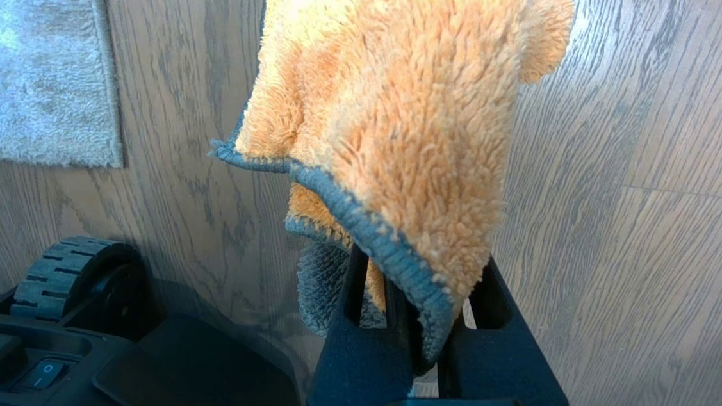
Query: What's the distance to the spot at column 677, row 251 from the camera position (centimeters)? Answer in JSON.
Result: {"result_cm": 44.1}
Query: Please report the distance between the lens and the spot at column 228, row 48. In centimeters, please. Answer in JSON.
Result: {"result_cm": 40.9}
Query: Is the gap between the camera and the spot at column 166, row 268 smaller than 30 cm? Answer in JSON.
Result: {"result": false}
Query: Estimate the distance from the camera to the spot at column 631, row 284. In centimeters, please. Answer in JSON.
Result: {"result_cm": 46.3}
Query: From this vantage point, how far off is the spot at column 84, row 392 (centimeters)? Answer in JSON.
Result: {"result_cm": 33.3}
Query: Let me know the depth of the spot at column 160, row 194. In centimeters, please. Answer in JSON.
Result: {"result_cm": 48.1}
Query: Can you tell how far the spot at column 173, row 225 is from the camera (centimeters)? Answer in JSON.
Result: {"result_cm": 49.5}
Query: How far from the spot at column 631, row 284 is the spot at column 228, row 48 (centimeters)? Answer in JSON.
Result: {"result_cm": 51.1}
